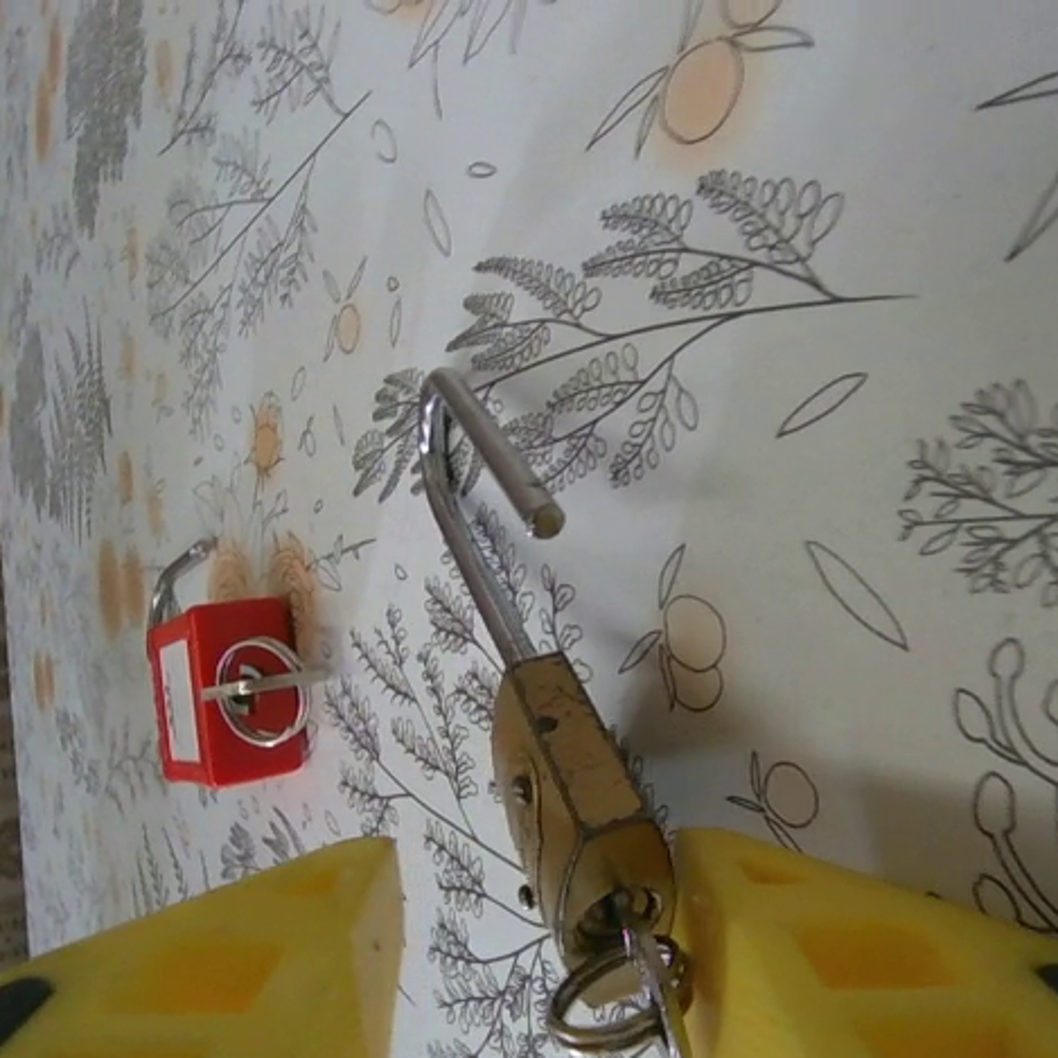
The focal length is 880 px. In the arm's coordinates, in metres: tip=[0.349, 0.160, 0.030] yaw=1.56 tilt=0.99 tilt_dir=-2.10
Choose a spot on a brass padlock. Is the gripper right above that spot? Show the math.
Brass padlock: pixel (569, 779)
Where the gripper would land: (541, 876)
Gap right in the picture ≈ 0.007 m
Gap up in the picture ≈ 0.012 m
Picture right, in the arm's axes = (cos(yaw), sin(yaw)) = (cos(1.56), sin(1.56)) = (0.011, 1.000)
Picture up, in the arm's axes = (-sin(yaw), cos(yaw)) = (-1.000, 0.011)
Move = gap right × picture right + gap up × picture up = 0.007 × (0.011, 1.000) + 0.012 × (-1.000, 0.011) = (-0.012, 0.007) m
Target = tip + move = (0.349, 0.160) + (-0.012, 0.007) = (0.337, 0.167) m
Distance to move = √((-0.012)² + 0.007²) = 0.014 m
Lined up (within 0.02 m)? 0.014 < 0.02, so yes
